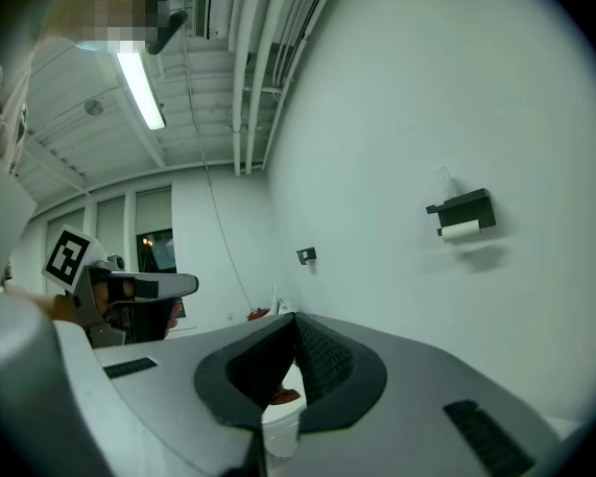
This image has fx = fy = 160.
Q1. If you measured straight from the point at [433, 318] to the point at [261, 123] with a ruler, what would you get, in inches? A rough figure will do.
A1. 93 inches

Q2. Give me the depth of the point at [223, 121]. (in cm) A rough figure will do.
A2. 158 centimeters

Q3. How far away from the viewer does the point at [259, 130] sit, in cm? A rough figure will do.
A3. 181 centimeters

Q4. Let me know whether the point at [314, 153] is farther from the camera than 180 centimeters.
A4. no

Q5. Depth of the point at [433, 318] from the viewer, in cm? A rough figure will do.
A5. 44 centimeters

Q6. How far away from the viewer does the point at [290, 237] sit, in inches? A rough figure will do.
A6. 69 inches

